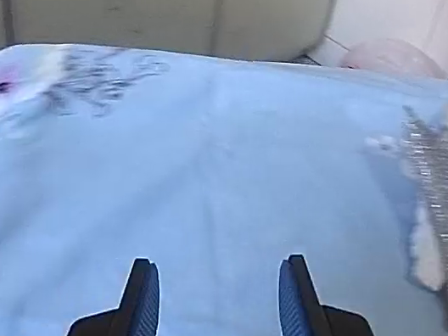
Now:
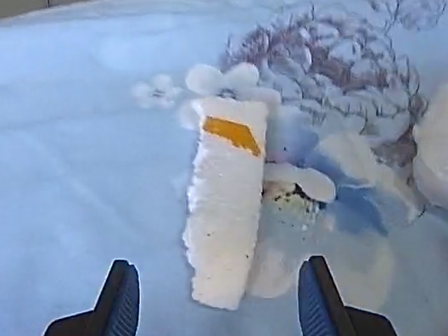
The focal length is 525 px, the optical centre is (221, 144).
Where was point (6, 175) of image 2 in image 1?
[280, 176]
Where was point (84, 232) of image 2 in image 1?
[342, 232]
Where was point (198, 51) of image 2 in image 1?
hidden
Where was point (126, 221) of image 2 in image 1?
[368, 227]
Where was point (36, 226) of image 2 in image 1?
[305, 217]
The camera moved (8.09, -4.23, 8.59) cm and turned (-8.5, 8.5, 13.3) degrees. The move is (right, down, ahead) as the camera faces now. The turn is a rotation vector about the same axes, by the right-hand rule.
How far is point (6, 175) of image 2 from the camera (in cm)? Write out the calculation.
Match in image 1: (280, 176)
Lens distortion: too large to triangulate
Depth ~ 21.3 cm
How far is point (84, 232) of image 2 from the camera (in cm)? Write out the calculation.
Match in image 1: (342, 232)
Lens distortion: too large to triangulate
Depth ~ 20.1 cm
